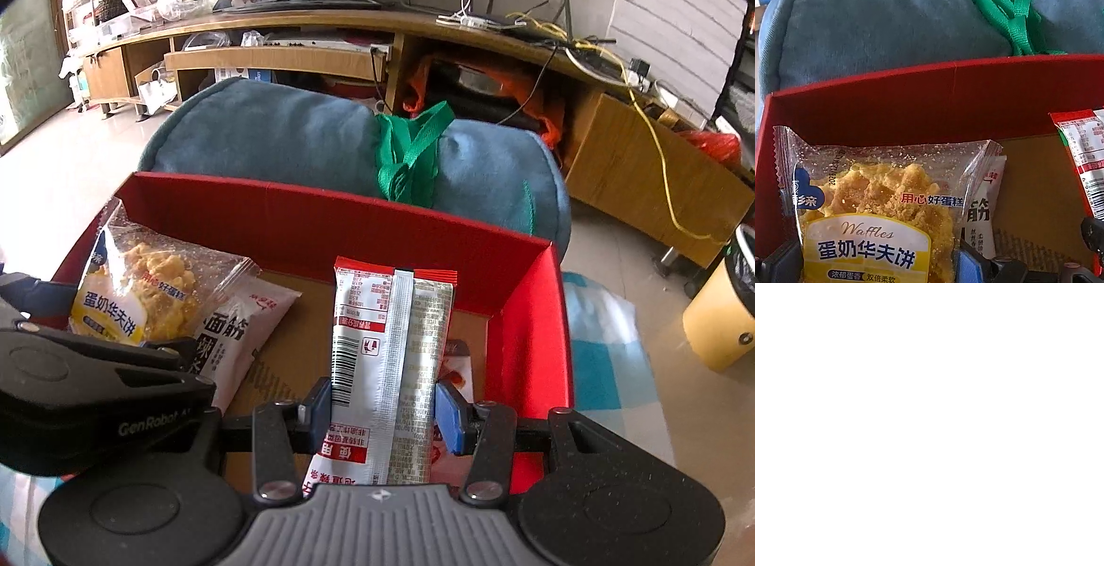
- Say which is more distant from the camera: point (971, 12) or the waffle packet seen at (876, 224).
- Point (971, 12).
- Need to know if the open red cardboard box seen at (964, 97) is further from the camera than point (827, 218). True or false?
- True.
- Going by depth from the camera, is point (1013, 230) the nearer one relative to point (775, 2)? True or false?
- True.
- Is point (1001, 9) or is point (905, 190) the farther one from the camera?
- Point (1001, 9).
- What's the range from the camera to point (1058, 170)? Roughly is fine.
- 21 cm.
